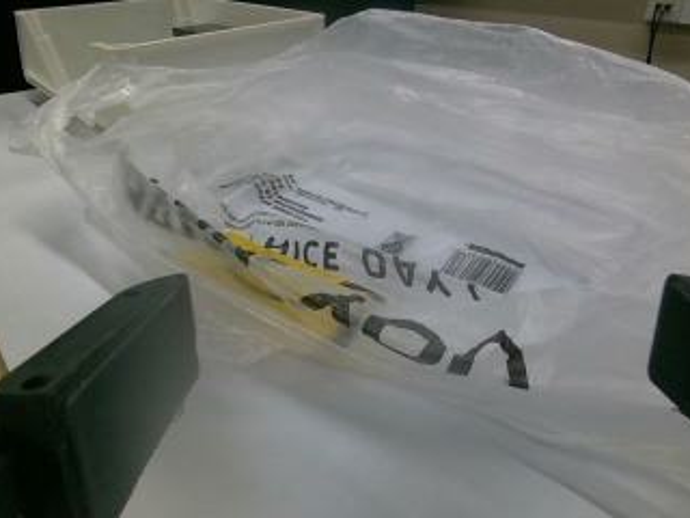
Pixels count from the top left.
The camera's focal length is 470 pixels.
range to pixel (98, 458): 6 cm.
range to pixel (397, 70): 29 cm.
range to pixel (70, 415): 6 cm.
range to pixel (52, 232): 29 cm.
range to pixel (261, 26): 39 cm.
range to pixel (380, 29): 30 cm.
